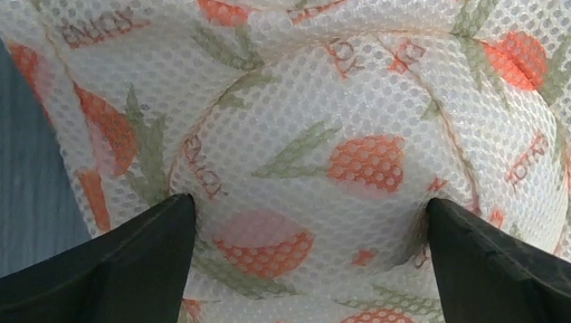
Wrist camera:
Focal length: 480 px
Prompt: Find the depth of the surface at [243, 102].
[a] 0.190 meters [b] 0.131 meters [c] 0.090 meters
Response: b

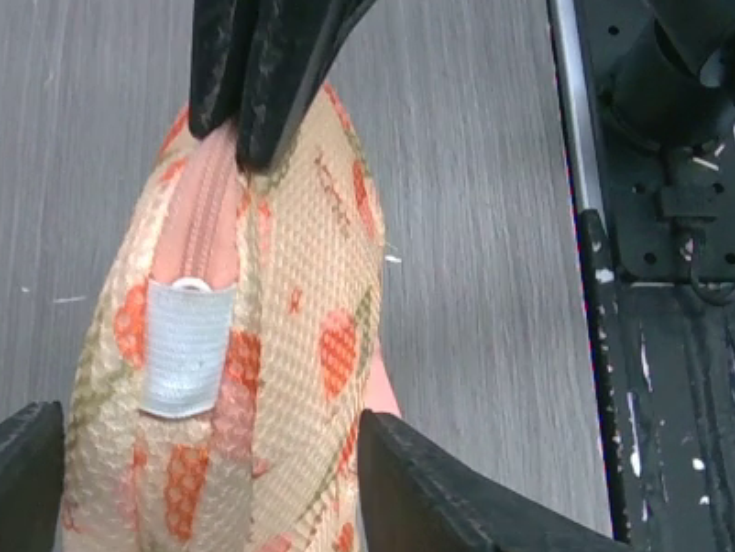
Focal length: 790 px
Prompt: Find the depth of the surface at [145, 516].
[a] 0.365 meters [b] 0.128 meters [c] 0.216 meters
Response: b

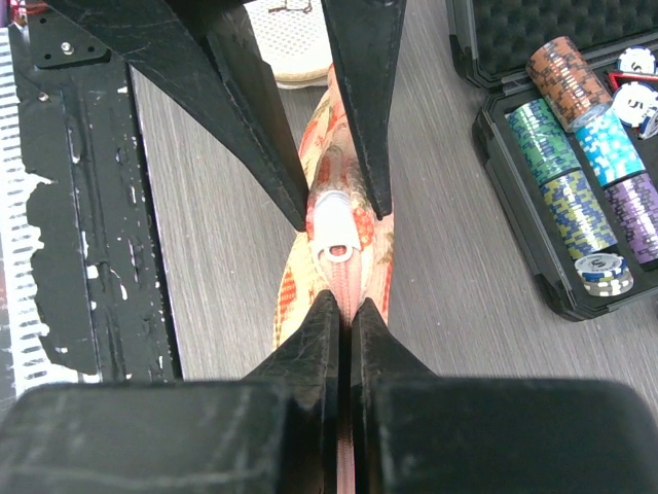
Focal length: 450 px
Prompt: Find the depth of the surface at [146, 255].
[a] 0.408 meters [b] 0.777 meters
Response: a

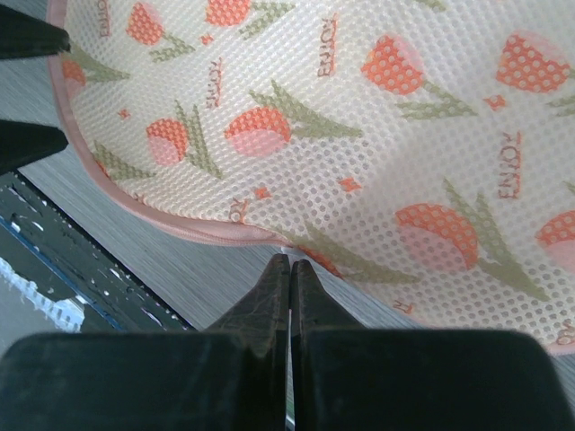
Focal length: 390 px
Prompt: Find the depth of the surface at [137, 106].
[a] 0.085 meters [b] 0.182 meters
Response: b

